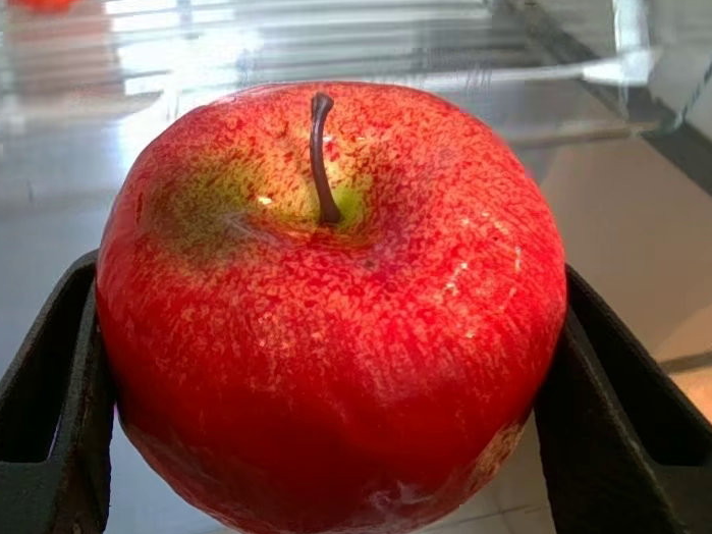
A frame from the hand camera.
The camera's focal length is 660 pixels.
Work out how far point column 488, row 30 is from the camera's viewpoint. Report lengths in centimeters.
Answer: Maybe 56.7 centimeters.
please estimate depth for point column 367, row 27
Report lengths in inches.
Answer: 21.4 inches, roughly.
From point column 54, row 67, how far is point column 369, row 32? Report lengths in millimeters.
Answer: Somewhere around 248 millimeters.
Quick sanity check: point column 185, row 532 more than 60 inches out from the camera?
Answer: no
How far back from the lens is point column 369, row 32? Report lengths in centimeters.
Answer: Somewhere near 54.1 centimeters.
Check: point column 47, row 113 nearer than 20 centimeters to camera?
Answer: no
